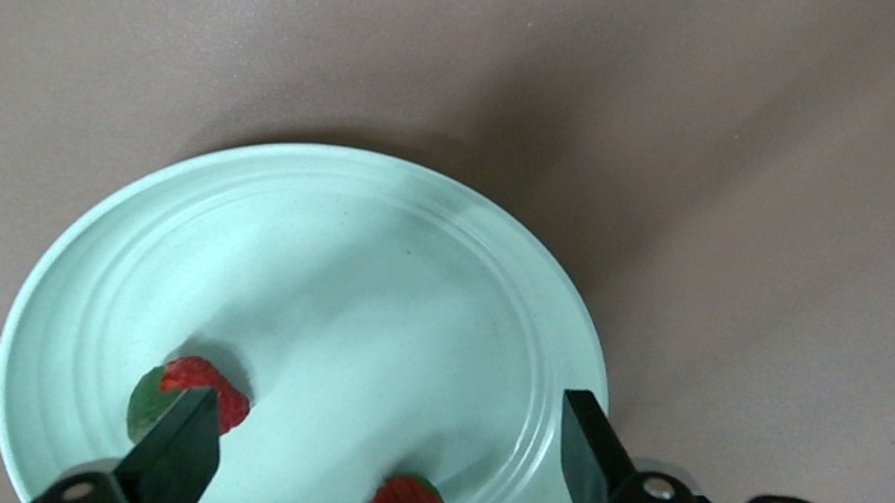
Compute the distance along the gripper's forward axis from the finger tips to the round mint-green plate at 402,329. A rough figure will do. -> Roughly 0.04 m.
